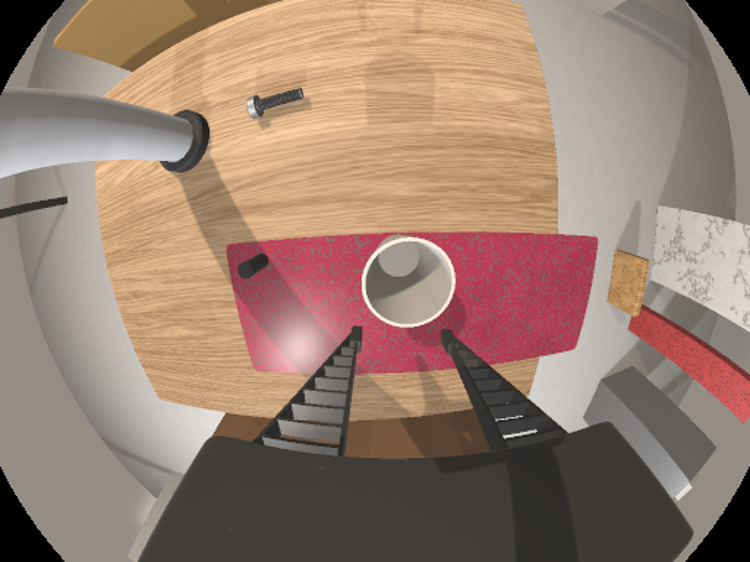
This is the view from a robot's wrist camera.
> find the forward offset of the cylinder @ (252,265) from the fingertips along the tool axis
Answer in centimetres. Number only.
10.6
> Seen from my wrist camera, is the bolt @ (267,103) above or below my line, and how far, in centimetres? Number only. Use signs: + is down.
-21.8
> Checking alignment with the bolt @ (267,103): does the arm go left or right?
left
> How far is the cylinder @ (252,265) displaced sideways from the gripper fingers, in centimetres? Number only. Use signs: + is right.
-15.8
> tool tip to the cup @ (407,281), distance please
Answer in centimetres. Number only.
13.0
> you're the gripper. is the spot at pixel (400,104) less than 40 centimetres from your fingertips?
yep
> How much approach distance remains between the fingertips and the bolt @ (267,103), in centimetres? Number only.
12.4
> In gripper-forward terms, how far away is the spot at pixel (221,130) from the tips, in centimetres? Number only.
14.6
